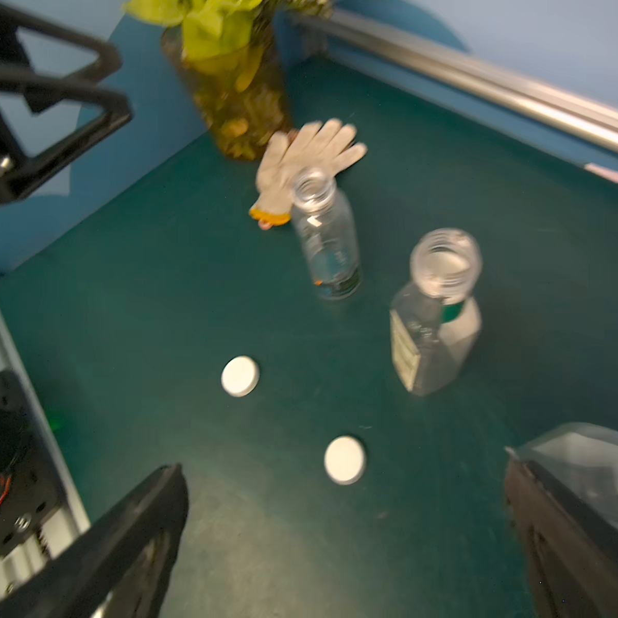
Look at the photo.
Compared with the jaws, the white cap seen at column 238, row 378 is off to the left.
The approach-axis offset between the TCP and the white cap seen at column 238, row 378 is 25.9 centimeters.
To be in line with the slim labelled bottle seen at column 434, row 307, the fingertips should slide 6.7 centimeters to the right.
